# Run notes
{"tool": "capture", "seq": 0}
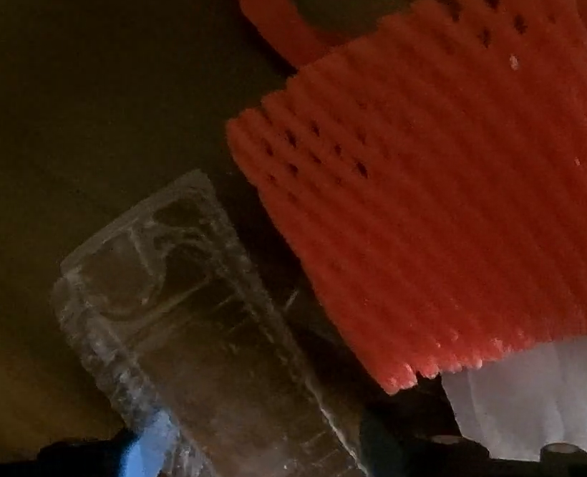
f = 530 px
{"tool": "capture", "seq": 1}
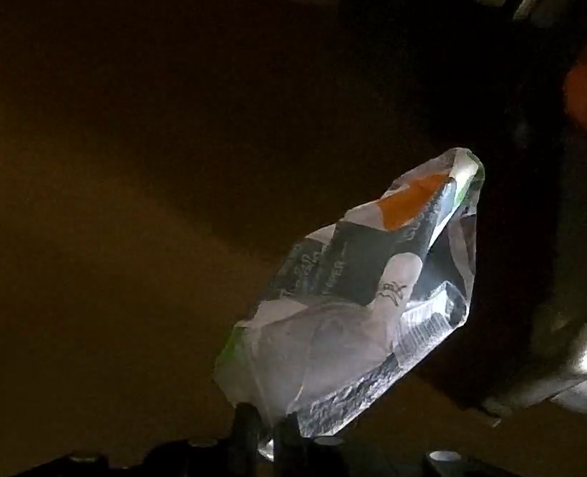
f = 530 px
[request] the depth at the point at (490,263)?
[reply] approximately 19.5 inches
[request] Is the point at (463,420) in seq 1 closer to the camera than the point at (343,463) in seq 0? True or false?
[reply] false
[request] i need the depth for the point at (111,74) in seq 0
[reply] approximately 5.5 inches
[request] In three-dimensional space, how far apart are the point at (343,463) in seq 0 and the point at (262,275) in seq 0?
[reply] approximately 2.4 inches
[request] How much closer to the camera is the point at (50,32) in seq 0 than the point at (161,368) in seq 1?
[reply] 9.4 inches
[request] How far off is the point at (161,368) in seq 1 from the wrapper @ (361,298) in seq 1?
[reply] approximately 10.7 inches
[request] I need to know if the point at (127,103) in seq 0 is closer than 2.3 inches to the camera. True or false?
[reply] false
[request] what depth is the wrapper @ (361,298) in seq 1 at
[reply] approximately 5.5 inches
